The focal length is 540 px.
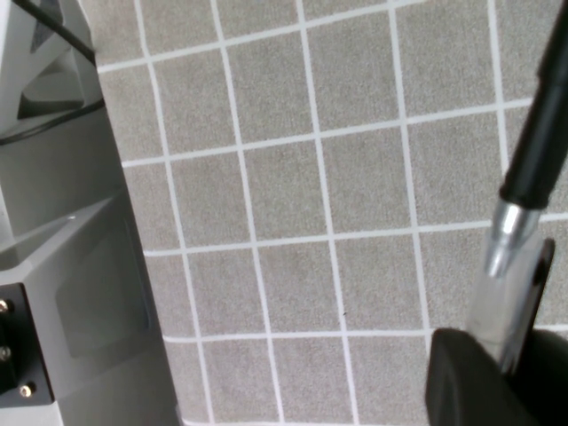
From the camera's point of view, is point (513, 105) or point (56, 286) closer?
point (513, 105)

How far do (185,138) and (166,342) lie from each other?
10.7cm

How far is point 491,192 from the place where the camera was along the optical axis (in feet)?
0.72

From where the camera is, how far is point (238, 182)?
0.25 m

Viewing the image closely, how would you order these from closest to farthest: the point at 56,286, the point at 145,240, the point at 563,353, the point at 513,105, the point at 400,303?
1. the point at 563,353
2. the point at 513,105
3. the point at 400,303
4. the point at 145,240
5. the point at 56,286

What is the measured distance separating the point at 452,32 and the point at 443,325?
4.78 inches

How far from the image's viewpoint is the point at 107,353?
1.293ft

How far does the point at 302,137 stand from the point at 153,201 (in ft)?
0.27

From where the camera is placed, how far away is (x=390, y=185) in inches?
9.08

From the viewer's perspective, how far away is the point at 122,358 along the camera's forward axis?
418mm

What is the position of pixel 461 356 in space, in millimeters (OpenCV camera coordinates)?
(33, 24, 100)

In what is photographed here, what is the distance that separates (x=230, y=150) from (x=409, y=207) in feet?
0.28

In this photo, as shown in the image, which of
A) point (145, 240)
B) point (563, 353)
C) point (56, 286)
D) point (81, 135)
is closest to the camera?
point (563, 353)

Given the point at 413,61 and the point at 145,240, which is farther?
the point at 145,240

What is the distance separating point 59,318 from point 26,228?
12.0 cm

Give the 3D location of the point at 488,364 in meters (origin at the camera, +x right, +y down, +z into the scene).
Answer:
(0.037, 0.025, 0.098)

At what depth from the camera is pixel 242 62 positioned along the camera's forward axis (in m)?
0.24

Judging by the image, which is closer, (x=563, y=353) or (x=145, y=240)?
(x=563, y=353)

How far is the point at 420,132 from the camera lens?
0.730 ft

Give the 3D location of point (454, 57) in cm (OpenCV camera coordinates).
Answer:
(6.8, -6.6, 21.3)

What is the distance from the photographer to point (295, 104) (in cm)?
23.5

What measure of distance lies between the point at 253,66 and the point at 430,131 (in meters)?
0.08

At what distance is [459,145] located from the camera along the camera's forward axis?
219 millimetres
